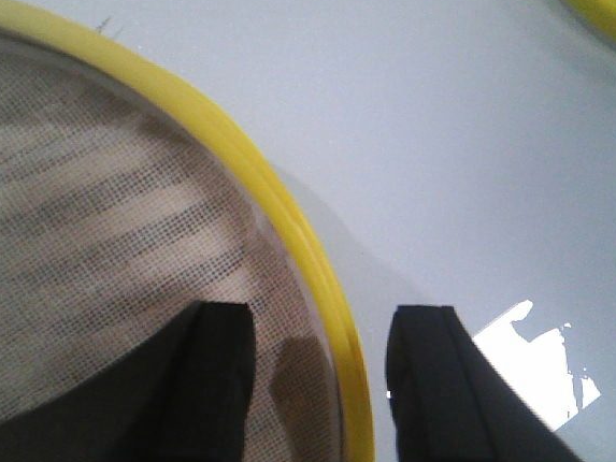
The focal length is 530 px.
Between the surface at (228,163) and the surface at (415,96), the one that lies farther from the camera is the surface at (415,96).
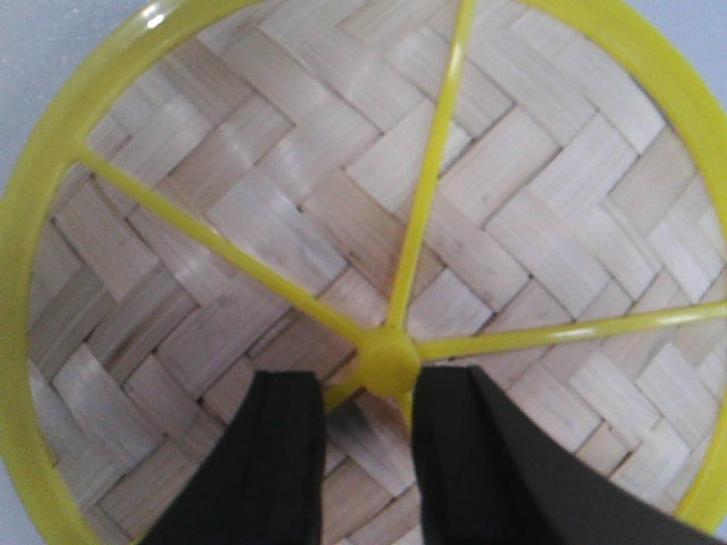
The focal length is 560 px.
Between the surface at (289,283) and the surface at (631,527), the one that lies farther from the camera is the surface at (289,283).
